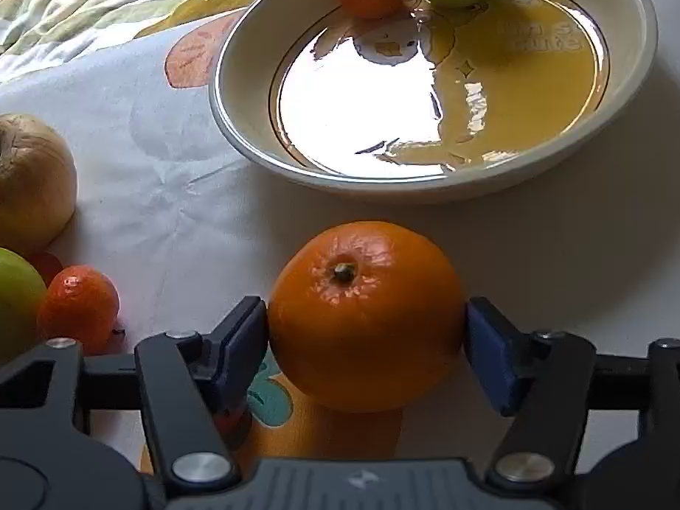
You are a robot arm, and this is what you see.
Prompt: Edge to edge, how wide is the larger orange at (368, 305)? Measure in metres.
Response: Around 0.047 m across.

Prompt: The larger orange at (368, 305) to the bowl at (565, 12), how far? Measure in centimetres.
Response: approx 19.9 cm

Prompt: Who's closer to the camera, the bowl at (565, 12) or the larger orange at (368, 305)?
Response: The nearer one is the larger orange.

